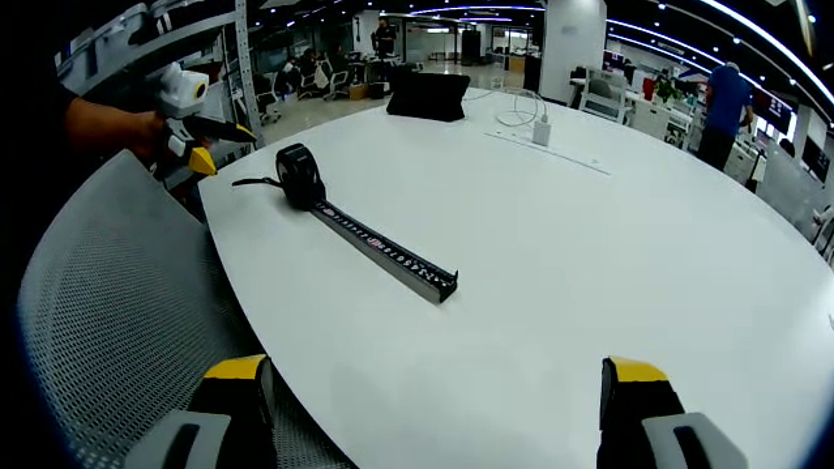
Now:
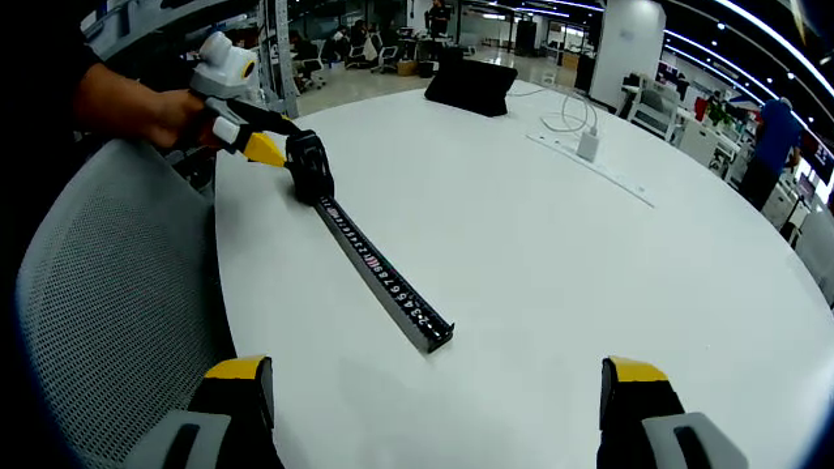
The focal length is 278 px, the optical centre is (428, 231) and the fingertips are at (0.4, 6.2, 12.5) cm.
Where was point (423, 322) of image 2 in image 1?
[430, 277]
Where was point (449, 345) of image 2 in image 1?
[456, 296]
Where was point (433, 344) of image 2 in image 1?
[443, 294]
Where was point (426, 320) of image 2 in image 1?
[432, 276]
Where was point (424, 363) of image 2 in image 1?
[437, 311]
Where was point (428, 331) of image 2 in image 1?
[436, 284]
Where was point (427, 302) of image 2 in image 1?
[430, 262]
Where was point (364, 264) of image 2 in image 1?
[368, 246]
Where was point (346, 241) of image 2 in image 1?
[347, 232]
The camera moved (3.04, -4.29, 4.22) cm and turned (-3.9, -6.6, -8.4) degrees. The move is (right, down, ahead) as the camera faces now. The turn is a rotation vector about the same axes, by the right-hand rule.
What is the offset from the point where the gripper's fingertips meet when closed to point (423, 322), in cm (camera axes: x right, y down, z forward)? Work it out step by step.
Same point in image 1: (430, 277)
Lens distortion: small
With the camera's turn undone = (430, 277) rotated by (3.9, 6.6, 8.4) degrees = (457, 260)
Disparity in y = 260 - 322 = -62 px
Pixels from centre = 260 - 231 = 29 px
Depth = (focal length · move down - pixels from centre · move ahead) / disparity = (278 · (-4.29) - 29 · 4.22) / (-62) = (-1192.62 - 122.38) / (-62) = -1315 / (-62) = 21.2 cm
Right of the camera ≈ -0.4 cm
Down from the camera ≈ 7.1 cm
From the fingertips = (right, down, depth) - fingertips = (-0.4, 7.1, 21.2) - (0.4, 6.2, 12.5) = (-0.8, 0.9, 8.7) cm
Between the fingers? no
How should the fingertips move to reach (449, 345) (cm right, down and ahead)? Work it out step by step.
Same point in image 1: (456, 296)
Lens distortion: too large to triangulate
Estimated depth ≈ 20.9 cm
Right of the camera ≈ 1.7 cm
Down from the camera ≈ 9.1 cm
From the fingertips = (right, down, depth) - fingertips = (1.7, 9.1, 20.9) - (0.4, 6.2, 12.5) = (1.3, 2.9, 8.4) cm
Between the fingers? no
